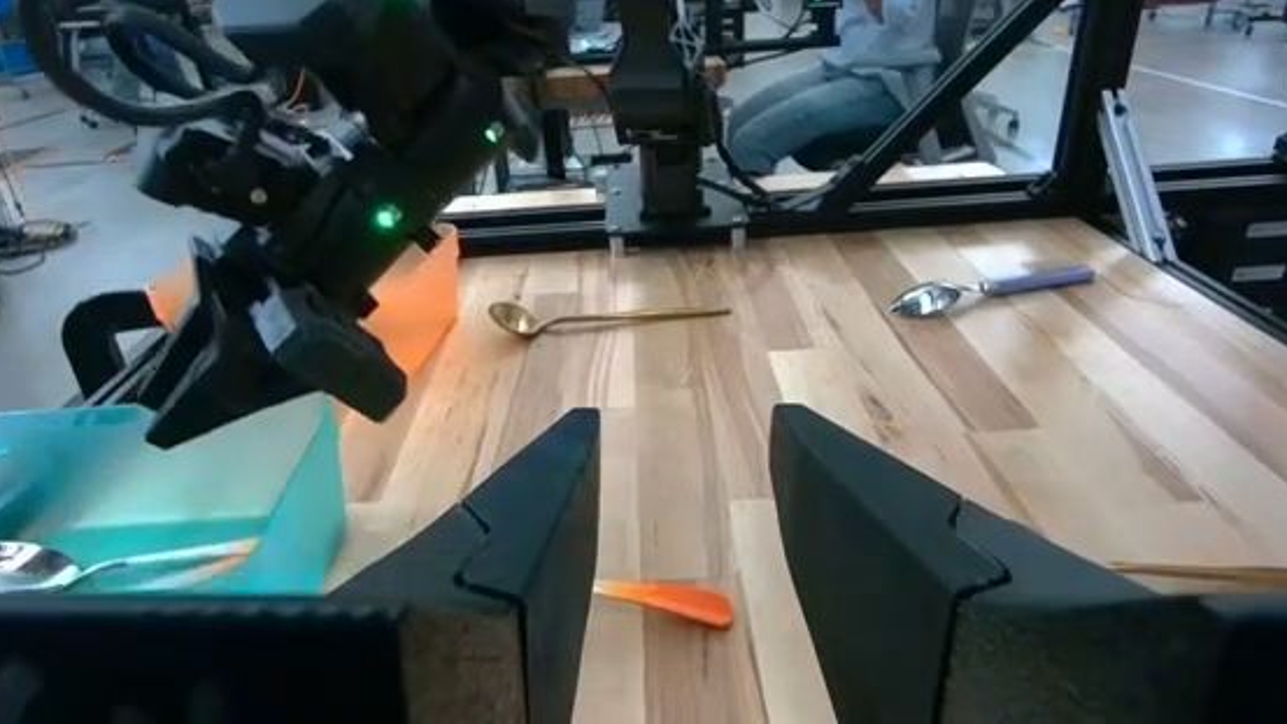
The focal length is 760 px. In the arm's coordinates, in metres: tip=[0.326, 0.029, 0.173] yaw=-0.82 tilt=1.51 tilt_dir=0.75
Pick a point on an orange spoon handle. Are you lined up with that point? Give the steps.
Orange spoon handle: at (697, 604)
Spot straight below the gripper: below the image
Offset right in the image ≈ 0.005 m
Offset up in the image ≈ 0.142 m
Image right, in the arm's axes = (cos(yaw), sin(yaw)) = (cos(-0.82), sin(-0.82)) = (0.682, -0.731)
Image up, in the arm's axes = (-sin(yaw), cos(yaw)) = (0.731, 0.682)
Move = offset right · image right + offset up · image up = 0.005 · (0.682, -0.731) + 0.142 · (0.731, 0.682) = (0.107, 0.093) m
Goal = tip + move = (0.326, 0.029) + (0.107, 0.093) = (0.433, 0.122) m
Distance to move = √(0.107² + 0.093²) = 0.142 m
Lined up (within 0.02 m)? 0.142 ≥ 0.02, so no
